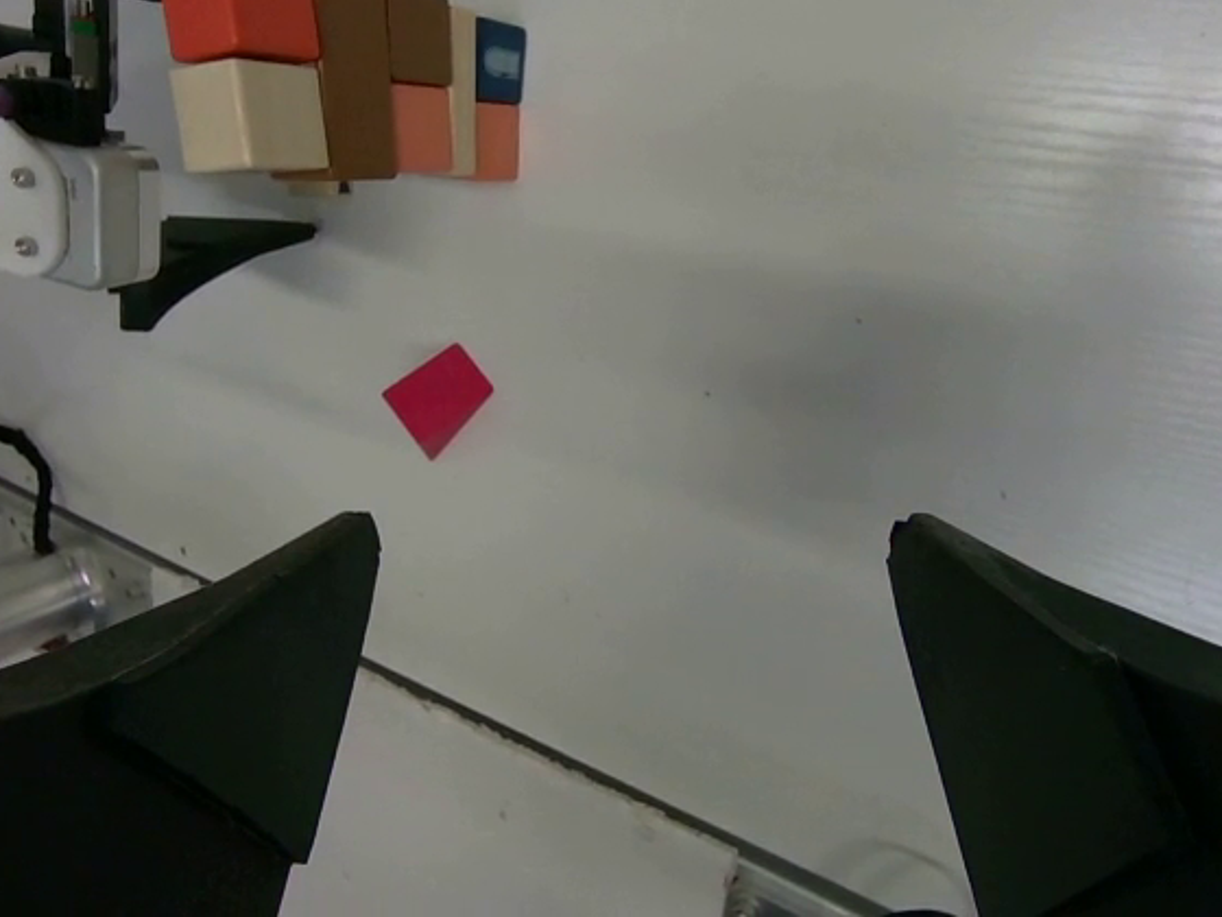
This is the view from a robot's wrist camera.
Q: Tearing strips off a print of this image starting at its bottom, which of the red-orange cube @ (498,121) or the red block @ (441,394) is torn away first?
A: the red block
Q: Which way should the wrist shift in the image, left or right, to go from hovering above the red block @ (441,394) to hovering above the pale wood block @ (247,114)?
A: left
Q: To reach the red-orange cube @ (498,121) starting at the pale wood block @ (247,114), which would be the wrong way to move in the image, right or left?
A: left
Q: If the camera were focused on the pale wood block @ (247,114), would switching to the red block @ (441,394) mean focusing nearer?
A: no
